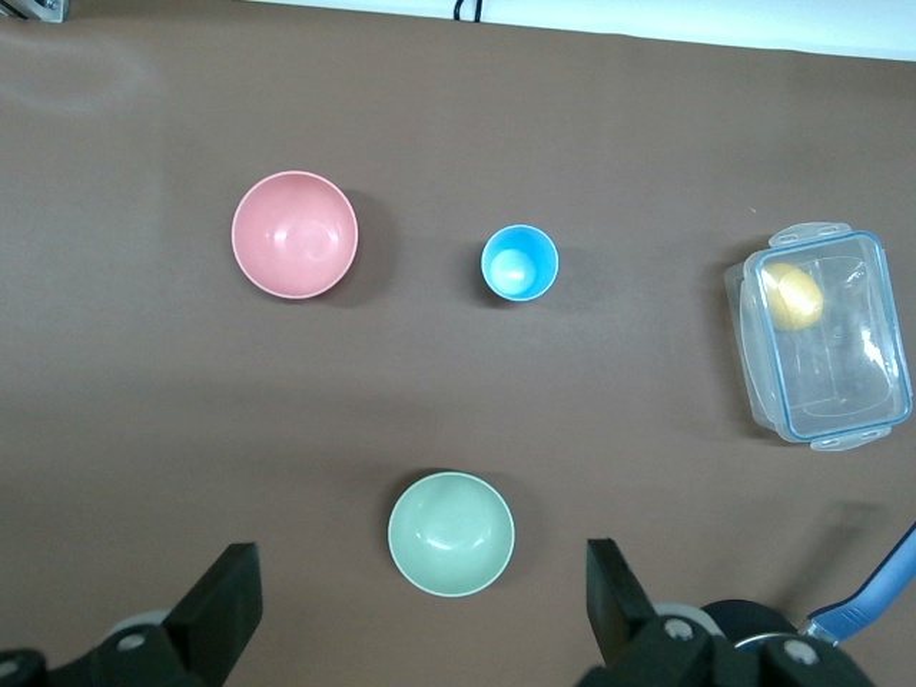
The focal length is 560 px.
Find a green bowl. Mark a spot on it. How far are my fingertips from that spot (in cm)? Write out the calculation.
Where the fingertips would meet: pixel (424, 547), depth ≈ 16.4 cm
Green bowl: pixel (450, 525), depth ≈ 62.9 cm
Ahead = object depth - fingertip depth = 62.9 - 16.4 = 46.5 cm
Right of the fingertips ≈ -0.2 cm
Down from the fingertips ≈ 14.5 cm
Straight-line distance = √(ahead² + right² + down²) = √(46.5² + (-0.2)² + 14.5²) = 48.7 cm
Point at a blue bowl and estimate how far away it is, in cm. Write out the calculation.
Location: (520, 261)
Opposite edges: (485, 245), (554, 280)
Apparent size = √((554 - 485)² + (280 - 245)²) = 77 px
Physical size ≈ 8.1 cm
Distance from the camera = focal length · physical size / apparent size = 560 · 8.1 / 77 = 58.9 cm
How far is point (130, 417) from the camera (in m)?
0.64
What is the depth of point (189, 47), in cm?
63.6
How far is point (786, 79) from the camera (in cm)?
62.7
